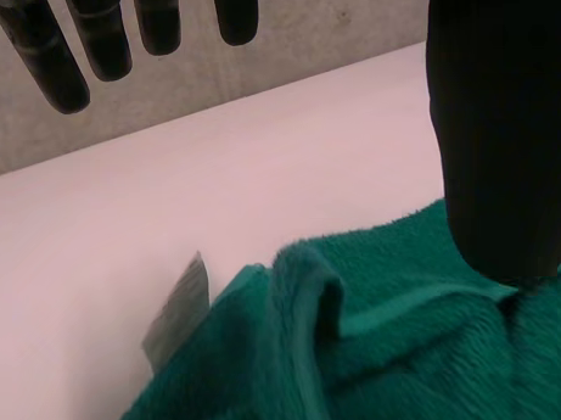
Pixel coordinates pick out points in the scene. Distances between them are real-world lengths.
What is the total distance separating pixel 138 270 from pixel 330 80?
0.464 meters

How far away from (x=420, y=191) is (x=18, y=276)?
0.325 metres

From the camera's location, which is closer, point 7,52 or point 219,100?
point 7,52

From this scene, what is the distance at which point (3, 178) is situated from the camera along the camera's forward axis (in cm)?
61.1

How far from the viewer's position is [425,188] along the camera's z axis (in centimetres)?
37.4

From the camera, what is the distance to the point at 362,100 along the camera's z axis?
0.590 meters

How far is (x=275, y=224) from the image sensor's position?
36.8 centimetres

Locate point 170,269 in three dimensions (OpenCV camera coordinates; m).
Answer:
(-0.079, 0.043, 0.341)

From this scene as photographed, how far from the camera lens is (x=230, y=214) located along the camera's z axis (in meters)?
0.396

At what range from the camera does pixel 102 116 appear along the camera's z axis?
2.138 feet

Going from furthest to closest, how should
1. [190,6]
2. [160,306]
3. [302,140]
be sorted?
[190,6], [302,140], [160,306]

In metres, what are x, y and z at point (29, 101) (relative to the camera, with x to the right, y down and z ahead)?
(-0.332, -0.144, 0.607)

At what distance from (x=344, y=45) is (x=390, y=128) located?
0.323 metres

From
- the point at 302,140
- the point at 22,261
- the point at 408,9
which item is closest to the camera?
the point at 22,261

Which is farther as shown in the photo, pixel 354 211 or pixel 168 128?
pixel 168 128

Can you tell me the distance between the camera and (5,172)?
2.052 ft

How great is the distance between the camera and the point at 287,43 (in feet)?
2.365

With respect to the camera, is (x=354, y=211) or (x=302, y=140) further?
(x=302, y=140)

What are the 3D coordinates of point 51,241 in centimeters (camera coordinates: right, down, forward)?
(-20.7, 2.9, 41.7)

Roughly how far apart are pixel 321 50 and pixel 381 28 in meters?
0.110

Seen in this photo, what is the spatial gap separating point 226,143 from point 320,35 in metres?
0.293

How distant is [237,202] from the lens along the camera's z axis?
0.411 metres

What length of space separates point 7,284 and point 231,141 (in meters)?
0.283
